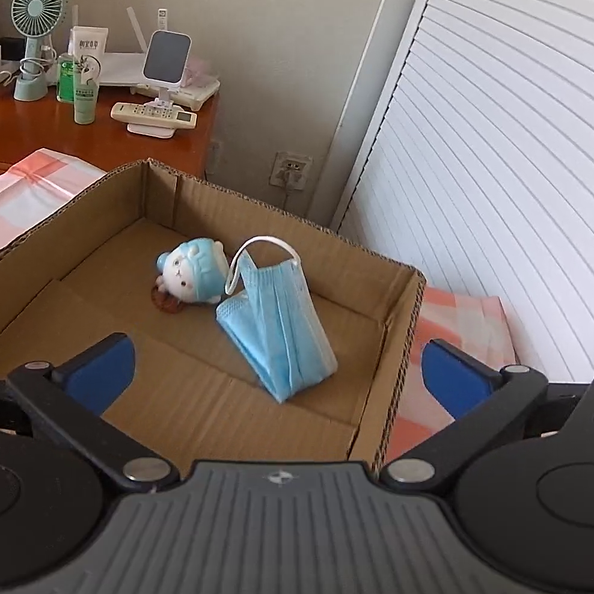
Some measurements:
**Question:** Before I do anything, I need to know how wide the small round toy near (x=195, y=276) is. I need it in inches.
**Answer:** About 2 inches

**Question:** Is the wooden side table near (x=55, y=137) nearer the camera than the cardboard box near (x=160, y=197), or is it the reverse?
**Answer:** The cardboard box

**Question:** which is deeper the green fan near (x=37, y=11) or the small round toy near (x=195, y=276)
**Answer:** The green fan

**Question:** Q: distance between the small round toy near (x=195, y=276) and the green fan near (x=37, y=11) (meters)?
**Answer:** About 0.60 meters

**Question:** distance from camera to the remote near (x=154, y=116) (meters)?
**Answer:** About 0.66 meters

